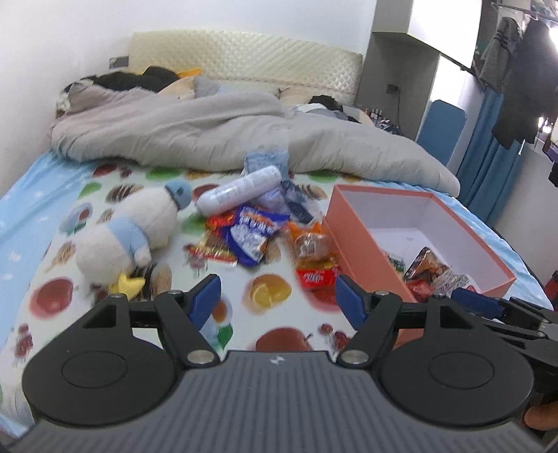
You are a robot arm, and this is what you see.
If the plush penguin tows the white tube behind it, which way is the pair heading in the image, left or right? Left.
If a vertical crop line were drawn between the white tube and the plush penguin, which side, right or left, should you keep to retain the plush penguin? Left.
A rope from the camera is just long enough to reach the plush penguin. Would it reach the white tube too? No.
